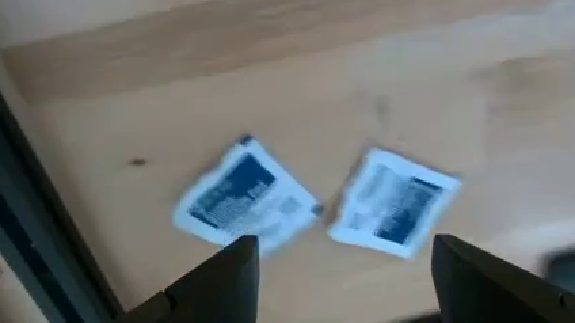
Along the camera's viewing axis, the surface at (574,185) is 20.8 centimeters out.
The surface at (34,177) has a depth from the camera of 15.8 centimeters.
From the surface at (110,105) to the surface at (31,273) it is 7.0 centimeters.
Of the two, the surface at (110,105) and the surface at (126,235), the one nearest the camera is the surface at (110,105).
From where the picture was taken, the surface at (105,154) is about 16.6 centimeters away.
